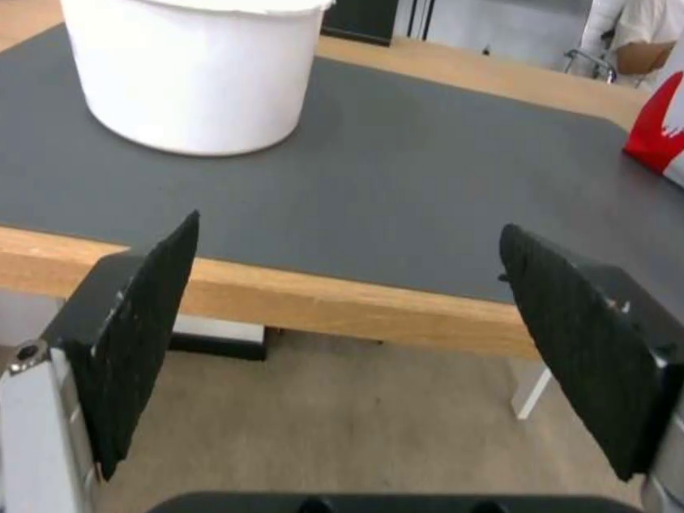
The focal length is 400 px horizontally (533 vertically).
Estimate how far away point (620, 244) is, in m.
0.338
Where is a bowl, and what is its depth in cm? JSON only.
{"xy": [188, 65], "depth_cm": 26.4}
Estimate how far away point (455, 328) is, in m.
0.253
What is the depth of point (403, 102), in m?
0.493
